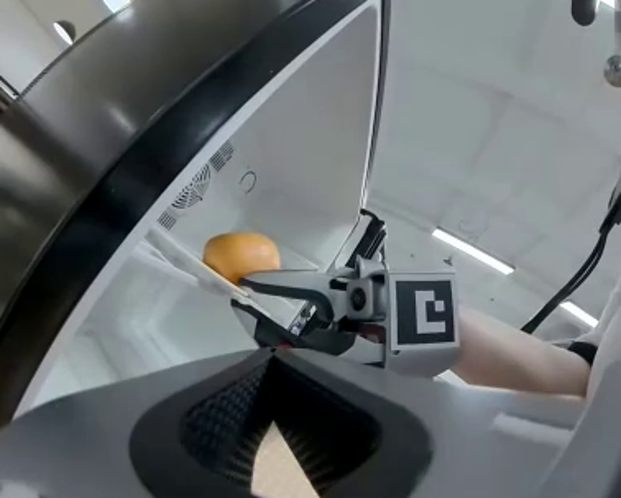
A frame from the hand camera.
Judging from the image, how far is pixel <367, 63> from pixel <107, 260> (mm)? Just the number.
233
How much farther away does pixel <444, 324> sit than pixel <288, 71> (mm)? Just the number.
69
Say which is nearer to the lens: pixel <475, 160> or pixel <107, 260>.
pixel <107, 260>
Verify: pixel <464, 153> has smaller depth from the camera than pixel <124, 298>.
No.
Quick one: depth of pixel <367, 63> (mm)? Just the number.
182
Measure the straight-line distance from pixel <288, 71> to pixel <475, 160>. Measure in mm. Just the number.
3169
